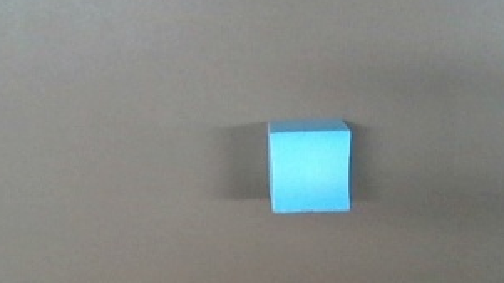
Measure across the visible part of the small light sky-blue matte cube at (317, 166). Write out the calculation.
True size ≈ 5.9 cm
Edges: (270, 166), (349, 166)
Size in pixels = 349 - 270 = 79 px
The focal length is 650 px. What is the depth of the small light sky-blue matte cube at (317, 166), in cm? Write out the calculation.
Distance = focal length × true size / size in pixels = 650 × 5.9 / 79 = 48.5 cm
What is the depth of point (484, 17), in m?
0.513
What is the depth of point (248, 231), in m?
0.562
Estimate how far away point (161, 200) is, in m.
0.559
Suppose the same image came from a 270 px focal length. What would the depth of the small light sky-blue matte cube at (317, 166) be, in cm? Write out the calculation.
Distance = focal length × true size / size in pixels = 270 × 5.9 / 79 = 20.2 cm
